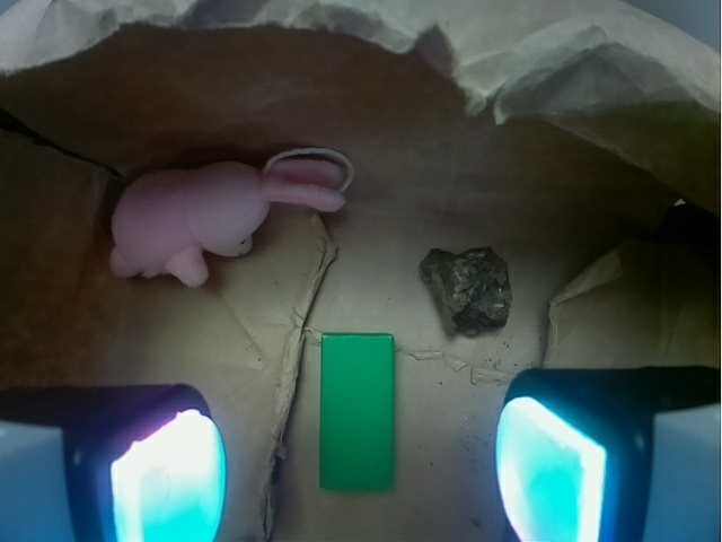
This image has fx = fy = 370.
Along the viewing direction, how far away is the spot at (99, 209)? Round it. about 16 cm
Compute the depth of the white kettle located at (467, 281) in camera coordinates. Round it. I don't see the white kettle anywhere in the frame.
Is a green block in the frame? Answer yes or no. yes
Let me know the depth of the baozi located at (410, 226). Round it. I don't see any baozi in this image.
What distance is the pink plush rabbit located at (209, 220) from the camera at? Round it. about 14 cm
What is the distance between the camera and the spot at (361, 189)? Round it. about 17 cm
